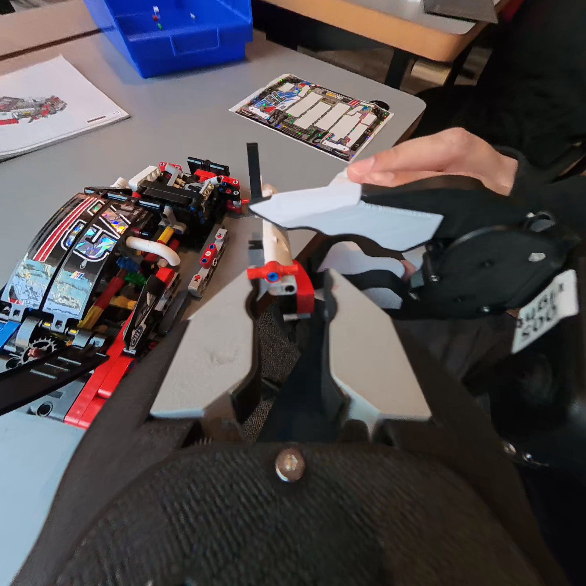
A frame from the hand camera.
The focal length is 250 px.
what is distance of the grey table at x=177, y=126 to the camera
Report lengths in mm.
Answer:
335
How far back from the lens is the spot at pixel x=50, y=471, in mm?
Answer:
154
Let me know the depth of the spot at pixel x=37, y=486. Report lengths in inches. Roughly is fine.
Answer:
6
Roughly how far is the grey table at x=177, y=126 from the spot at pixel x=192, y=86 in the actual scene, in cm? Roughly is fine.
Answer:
11
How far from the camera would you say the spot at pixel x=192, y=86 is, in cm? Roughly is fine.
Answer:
39
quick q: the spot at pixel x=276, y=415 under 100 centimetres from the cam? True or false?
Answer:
True.
